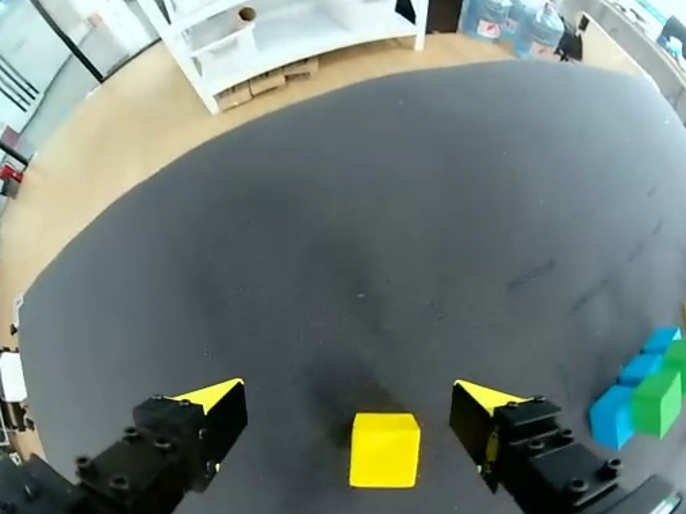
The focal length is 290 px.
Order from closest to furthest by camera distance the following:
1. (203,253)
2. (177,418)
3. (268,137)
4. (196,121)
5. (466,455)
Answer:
(177,418), (466,455), (203,253), (268,137), (196,121)

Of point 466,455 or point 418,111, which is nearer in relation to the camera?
point 466,455

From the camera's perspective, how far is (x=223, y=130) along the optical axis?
43.49 inches

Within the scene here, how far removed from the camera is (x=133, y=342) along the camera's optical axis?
15.2cm

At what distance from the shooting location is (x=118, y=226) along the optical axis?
179mm

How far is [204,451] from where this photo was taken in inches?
2.54

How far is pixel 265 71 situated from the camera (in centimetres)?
105.6

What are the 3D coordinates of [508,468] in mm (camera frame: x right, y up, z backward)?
(45, -56, -51)

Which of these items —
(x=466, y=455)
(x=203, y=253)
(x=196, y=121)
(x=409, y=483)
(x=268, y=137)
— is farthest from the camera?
(x=196, y=121)

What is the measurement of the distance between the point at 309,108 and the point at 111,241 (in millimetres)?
189

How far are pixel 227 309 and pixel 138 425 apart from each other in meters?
0.098

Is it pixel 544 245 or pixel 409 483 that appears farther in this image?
pixel 544 245

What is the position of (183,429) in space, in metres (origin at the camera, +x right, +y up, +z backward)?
(-0.045, -0.047, -0.060)

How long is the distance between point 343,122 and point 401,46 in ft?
4.775

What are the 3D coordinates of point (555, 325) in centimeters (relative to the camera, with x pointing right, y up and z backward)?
(12.9, -3.9, -13.4)

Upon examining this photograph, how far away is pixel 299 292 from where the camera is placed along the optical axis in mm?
153

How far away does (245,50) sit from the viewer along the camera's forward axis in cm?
92.3

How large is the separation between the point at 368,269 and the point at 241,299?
0.074 m

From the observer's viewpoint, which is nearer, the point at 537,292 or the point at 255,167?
the point at 537,292

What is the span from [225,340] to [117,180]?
5.127ft

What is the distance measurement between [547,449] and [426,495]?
0.109 m

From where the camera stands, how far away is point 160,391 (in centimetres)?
14.1

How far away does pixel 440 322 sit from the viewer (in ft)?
0.466
